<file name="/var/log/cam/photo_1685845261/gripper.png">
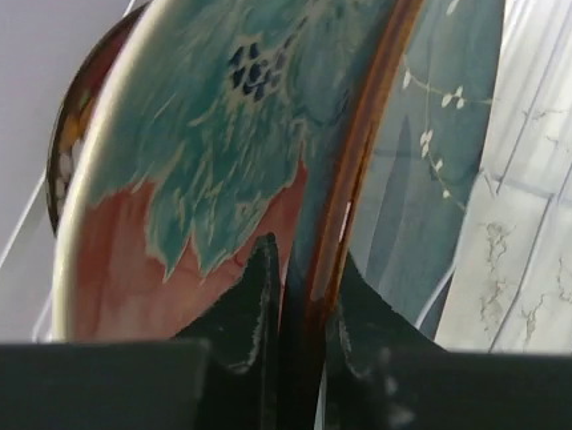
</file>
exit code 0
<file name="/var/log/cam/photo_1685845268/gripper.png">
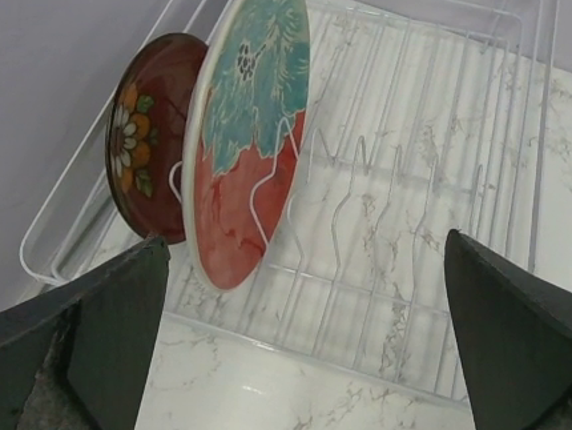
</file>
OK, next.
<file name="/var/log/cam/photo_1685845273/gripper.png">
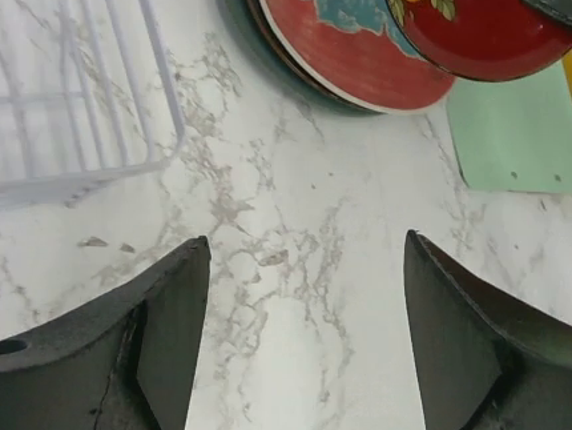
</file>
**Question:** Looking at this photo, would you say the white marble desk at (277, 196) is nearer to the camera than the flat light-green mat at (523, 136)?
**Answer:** yes

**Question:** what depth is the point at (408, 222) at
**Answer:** 466mm

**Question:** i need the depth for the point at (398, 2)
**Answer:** 327mm

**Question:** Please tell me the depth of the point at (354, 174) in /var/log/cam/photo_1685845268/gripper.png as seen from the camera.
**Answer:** 478mm

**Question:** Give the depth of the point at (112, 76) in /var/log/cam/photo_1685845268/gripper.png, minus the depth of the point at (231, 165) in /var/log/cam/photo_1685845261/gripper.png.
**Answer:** 275mm

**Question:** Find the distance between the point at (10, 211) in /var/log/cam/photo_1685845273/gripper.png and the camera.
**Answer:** 311mm

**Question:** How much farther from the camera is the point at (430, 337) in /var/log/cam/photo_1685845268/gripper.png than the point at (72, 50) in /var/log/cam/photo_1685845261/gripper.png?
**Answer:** 112mm

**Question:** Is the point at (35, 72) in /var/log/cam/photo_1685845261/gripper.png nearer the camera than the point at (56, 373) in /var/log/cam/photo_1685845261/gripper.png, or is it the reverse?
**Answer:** the point at (56, 373) in /var/log/cam/photo_1685845261/gripper.png

